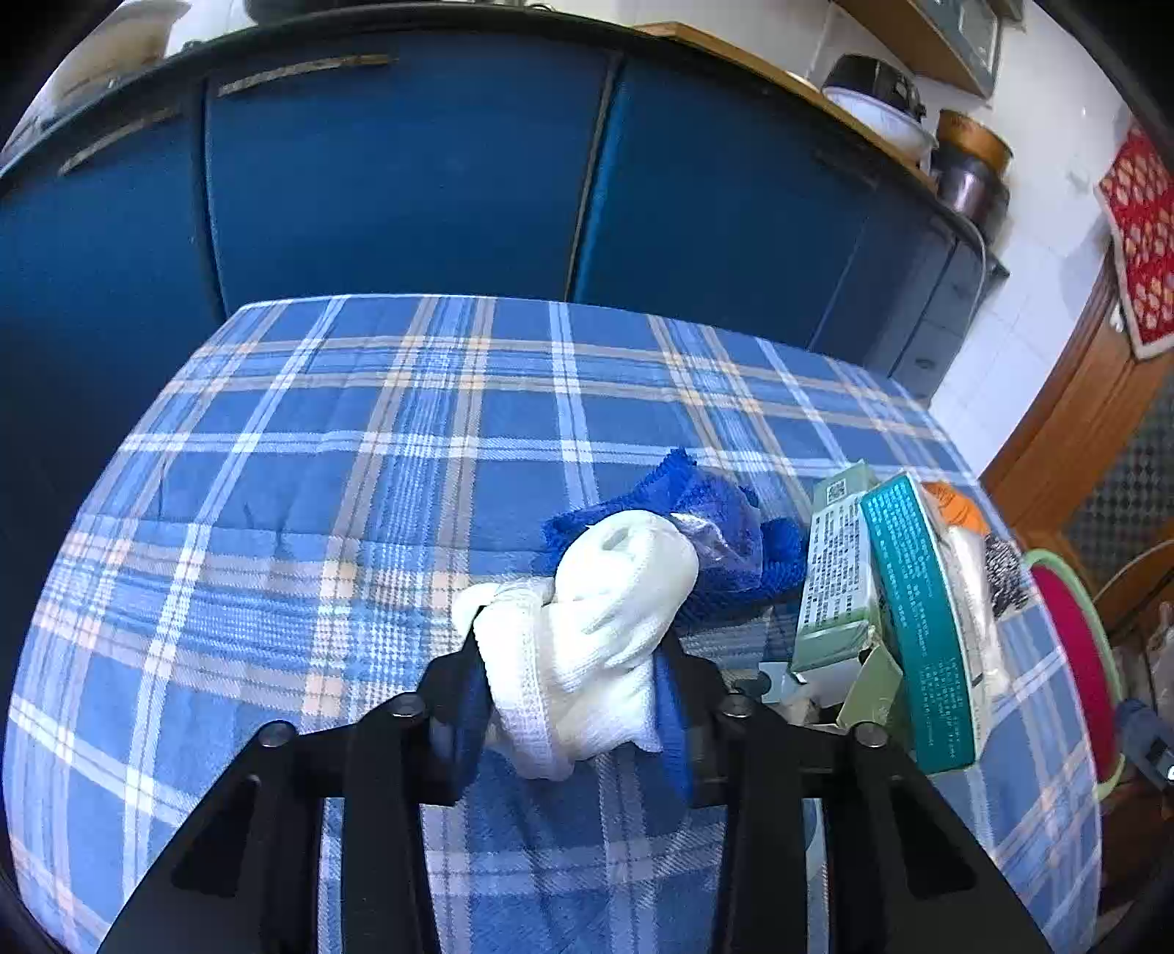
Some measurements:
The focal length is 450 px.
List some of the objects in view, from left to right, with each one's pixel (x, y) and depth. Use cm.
blue cabinet: [712, 202], 43.1 cm
blue cloth: [745, 563], 12.6 cm
green box: [841, 615], 11.2 cm
blue cabinet: [901, 255], 58.5 cm
blue cabinet: [924, 361], 89.7 cm
green box: [935, 640], 9.0 cm
orange packet: [957, 509], 18.1 cm

